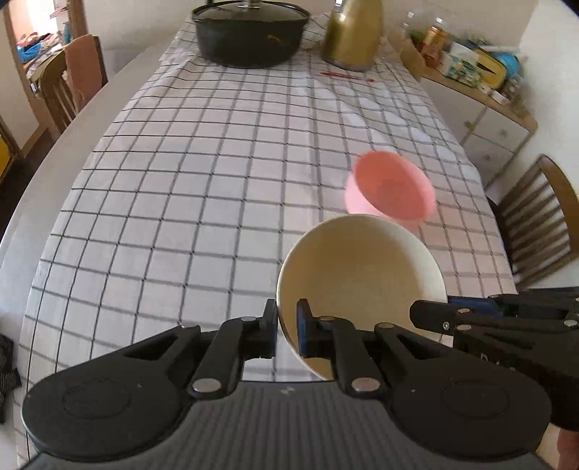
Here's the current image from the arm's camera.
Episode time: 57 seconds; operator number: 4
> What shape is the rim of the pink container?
Its rim looks round.
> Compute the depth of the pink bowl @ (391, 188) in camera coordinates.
0.343 meters
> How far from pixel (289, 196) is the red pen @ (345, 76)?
0.410 meters
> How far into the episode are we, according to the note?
57 seconds
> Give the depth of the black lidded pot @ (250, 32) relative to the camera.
0.406 meters
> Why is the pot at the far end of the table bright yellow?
It isn't yellow; it's black.
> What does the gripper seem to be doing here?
It seems to be picking up or placing a cream-coloured cup or bowl on the table.
